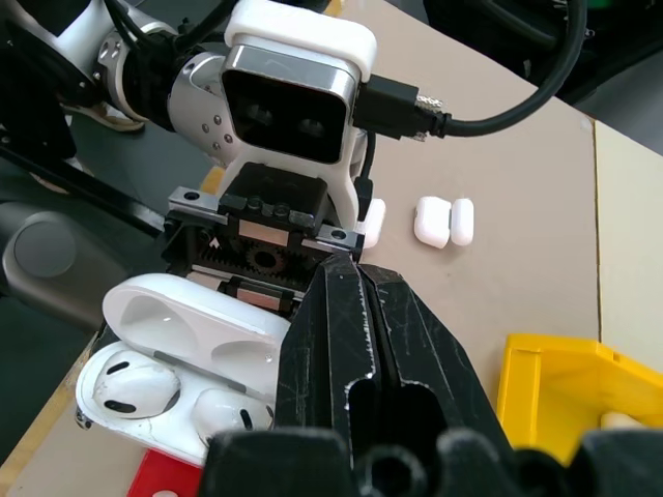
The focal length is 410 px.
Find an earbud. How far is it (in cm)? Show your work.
Location: (137, 387)
Endpoints: (101, 371), (171, 406)
Apparent size = √((171 − 101)² + (406 − 371)²) = 78 px
Physical size ≈ 1.9 cm
Distance = focal length × physical size ÷ apparent size = 410 × 1.9 ÷ 78 = 10.0 cm
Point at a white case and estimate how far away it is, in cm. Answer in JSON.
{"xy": [160, 313], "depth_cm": 10.0}
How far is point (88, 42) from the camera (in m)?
0.250
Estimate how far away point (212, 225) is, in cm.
15.0
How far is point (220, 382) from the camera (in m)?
0.109
